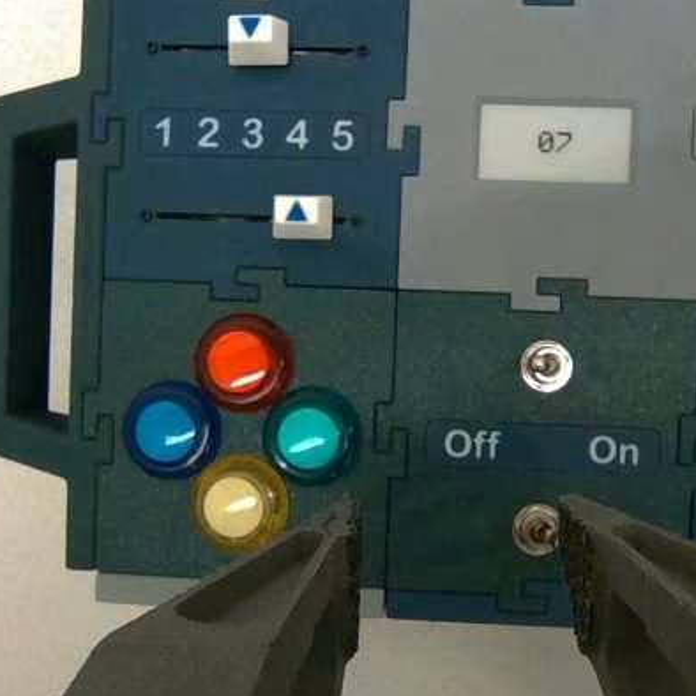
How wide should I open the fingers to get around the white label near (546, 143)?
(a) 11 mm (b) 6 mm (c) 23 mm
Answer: (c) 23 mm
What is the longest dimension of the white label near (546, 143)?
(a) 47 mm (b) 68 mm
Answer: (a) 47 mm
